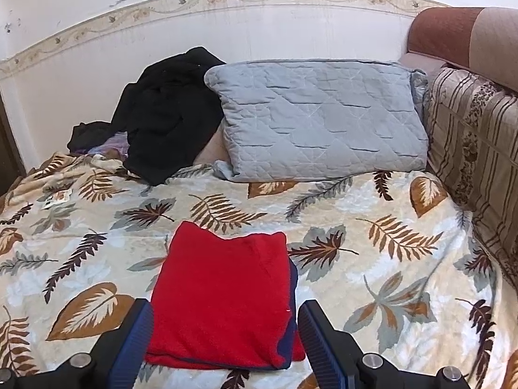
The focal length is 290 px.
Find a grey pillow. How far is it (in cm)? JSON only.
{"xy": [300, 120], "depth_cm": 67.4}
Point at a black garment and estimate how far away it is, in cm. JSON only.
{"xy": [169, 116], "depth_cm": 81.0}
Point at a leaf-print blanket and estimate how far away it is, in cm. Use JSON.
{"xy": [388, 256], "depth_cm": 46.8}
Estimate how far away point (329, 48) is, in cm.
86.8
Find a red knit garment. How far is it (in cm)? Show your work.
Pixel: (221, 296)
Edges: (153, 291), (289, 305)
Size in pixels = √((289 − 153)² + (305 − 291)²) = 137 px
Physical size ≈ 19.0 cm
Depth = focal length × physical size ÷ size in pixels = 290 × 19.0 ÷ 137 = 40.2 cm
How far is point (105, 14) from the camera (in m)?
0.87
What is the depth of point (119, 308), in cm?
44.0
